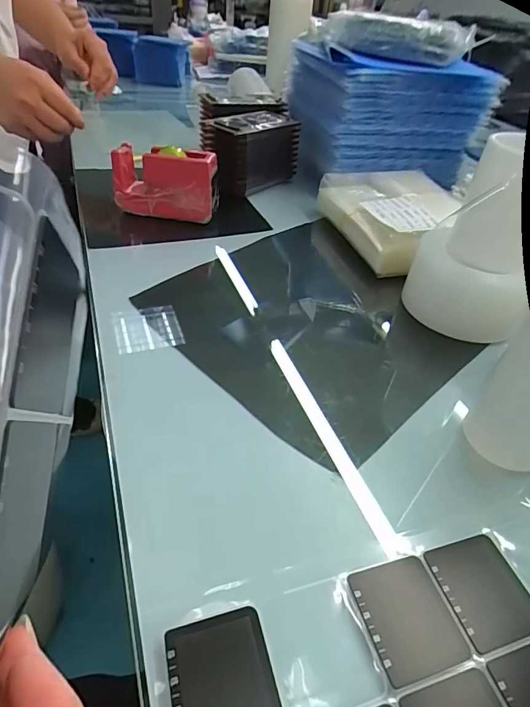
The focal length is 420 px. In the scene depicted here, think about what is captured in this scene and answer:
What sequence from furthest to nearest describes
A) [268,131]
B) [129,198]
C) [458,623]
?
1. [268,131]
2. [129,198]
3. [458,623]

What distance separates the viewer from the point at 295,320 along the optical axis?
186.5 cm

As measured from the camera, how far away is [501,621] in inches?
9.43

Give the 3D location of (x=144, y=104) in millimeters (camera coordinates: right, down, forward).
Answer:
(-301, -622, 1055)

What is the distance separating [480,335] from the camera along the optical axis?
424mm

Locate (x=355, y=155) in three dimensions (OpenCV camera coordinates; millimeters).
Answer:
(139, -303, 648)

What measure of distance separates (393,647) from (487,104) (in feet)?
2.34

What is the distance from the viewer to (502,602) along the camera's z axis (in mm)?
247

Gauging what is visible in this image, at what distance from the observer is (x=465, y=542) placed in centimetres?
27.3

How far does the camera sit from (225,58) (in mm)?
1345

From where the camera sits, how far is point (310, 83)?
0.70 meters

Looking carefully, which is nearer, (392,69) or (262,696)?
(262,696)

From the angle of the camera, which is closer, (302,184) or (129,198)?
(129,198)

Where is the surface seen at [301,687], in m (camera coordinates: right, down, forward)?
(0.018, 0.165, 0.209)

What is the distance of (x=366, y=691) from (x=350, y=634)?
2.5cm

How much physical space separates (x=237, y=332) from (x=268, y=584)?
5.413 feet

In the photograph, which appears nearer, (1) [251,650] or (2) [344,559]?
(1) [251,650]

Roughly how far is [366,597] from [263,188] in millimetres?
605

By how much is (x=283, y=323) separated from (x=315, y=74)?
1.25m

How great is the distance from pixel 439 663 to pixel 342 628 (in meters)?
0.05

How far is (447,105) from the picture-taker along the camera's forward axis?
615 mm

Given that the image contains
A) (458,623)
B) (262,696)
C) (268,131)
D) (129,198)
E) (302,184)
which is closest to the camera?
(262,696)

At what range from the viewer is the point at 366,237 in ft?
1.71
